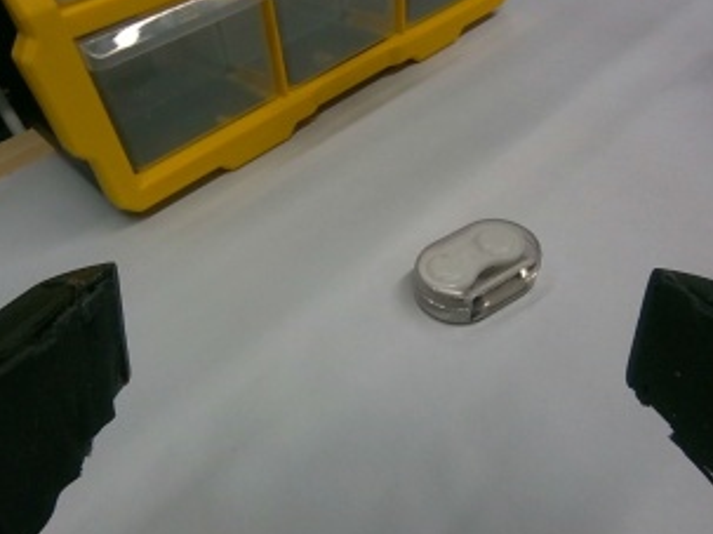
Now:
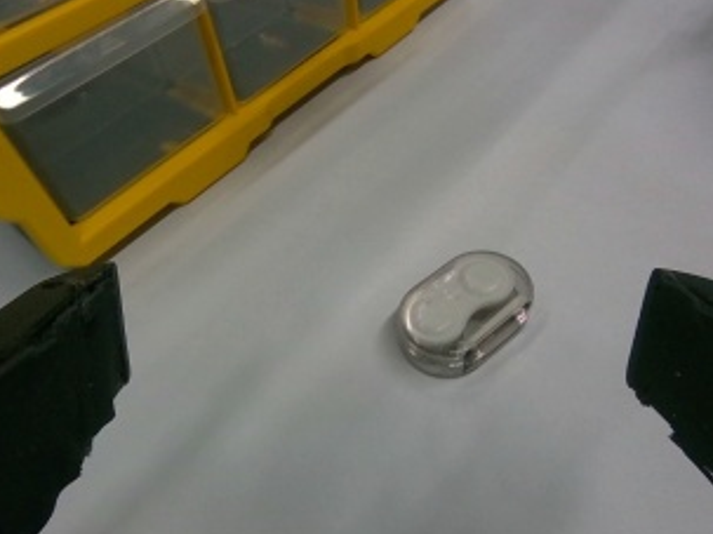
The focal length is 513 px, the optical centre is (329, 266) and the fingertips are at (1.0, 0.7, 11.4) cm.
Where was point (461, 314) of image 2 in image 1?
[472, 269]
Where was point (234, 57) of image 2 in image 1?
[289, 48]
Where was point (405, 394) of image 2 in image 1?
[414, 336]
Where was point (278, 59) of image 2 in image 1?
[328, 56]
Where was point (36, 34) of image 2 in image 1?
out of view
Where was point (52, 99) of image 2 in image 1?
[135, 55]
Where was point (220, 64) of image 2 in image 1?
[276, 50]
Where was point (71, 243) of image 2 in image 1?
[132, 189]
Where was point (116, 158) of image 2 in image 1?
[178, 120]
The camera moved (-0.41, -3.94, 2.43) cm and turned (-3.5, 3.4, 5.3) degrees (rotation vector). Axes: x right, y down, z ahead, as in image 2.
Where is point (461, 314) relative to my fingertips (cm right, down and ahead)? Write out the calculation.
Same point in image 1: (472, 269)
Lens distortion: small
With the camera's turn undone = (472, 269) rotated by (3.5, -3.4, -5.3) degrees = (438, 226)
Disparity in y = 226 − 314 = -88 px
Pixels from centre = 226 − 266 = -40 px
Depth = (focal length × move down − pixels from centre × move ahead) ÷ disparity = (513 × (-3.94) − (-40) × 2.43) ÷ (-88) = (-2021.22 − (-97.2)) ÷ (-88) = -1924.02 ÷ (-88) = 21.9 cm
Right of the camera = (x − centre x) × depth ÷ focal length = (461 − 329) × 21.9 ÷ 513 = 5.6 cm
Down from the camera = (y − centre y) × depth ÷ focal length = (314 − 266) × 21.9 ÷ 513 = 2.0 cm
Offset = (right, down, depth) − fingertips = (5.6, 2.0, 21.9) − (1.0, 0.7, 11.4) = (4.6, 1.3, 10.5) cm
If I closed now, would that point be between the fingertips? no
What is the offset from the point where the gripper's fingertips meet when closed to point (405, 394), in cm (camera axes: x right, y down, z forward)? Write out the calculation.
Same point in image 1: (414, 336)
Lens distortion: small
With the camera's turn undone = (414, 336) rotated by (3.5, -3.4, -5.3) degrees = (387, 297)
Disparity in y = 297 − 394 = -97 px
Pixels from centre = 297 − 266 = 31 px
Depth = (focal length × move down − pixels from centre × move ahead) ÷ disparity = (513 × (-3.94) − 31 × 2.43) ÷ (-97) = (-2021.22 − 75.33) ÷ (-97) = -2096.55 ÷ (-97) = 21.6 cm
Right of the camera = (x − centre x) × depth ÷ focal length = (405 − 329) × 21.6 ÷ 513 = 3.2 cm
Down from the camera = (y − centre y) × depth ÷ focal length = (394 − 266) × 21.6 ÷ 513 = 5.4 cm
Offset = (right, down, depth) − fingertips = (3.2, 5.4, 21.6) − (1.0, 0.7, 11.4) = (2.2, 4.7, 10.2) cm
If I closed now, would that point be between the fingertips? no
